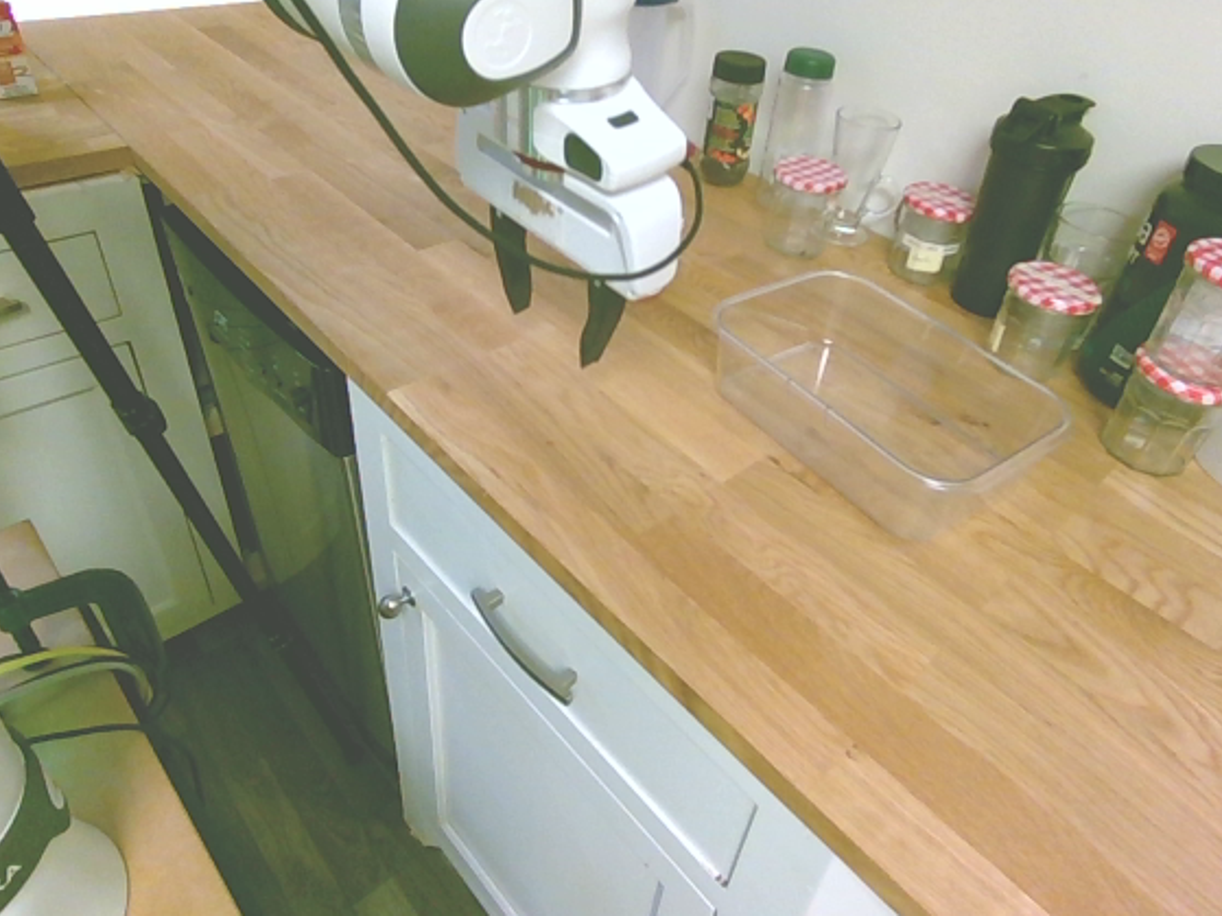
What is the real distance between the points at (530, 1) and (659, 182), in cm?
14.5
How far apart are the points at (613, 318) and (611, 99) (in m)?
0.167
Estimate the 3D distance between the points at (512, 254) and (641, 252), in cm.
16.0
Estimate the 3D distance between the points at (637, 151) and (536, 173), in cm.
10.2
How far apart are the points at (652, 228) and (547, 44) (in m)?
0.133
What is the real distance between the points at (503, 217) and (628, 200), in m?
0.160
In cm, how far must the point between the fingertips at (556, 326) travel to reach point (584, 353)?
4.7
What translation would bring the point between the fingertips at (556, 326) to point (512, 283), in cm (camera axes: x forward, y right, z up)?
-0.3, -3.5, 3.5
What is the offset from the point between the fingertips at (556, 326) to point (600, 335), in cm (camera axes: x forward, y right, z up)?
-4.5, 3.7, -1.0
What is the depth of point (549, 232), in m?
0.604
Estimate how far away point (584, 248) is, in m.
0.582
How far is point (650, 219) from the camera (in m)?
0.535
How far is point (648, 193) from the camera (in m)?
0.532
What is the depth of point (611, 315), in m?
0.634
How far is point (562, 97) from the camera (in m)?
0.513
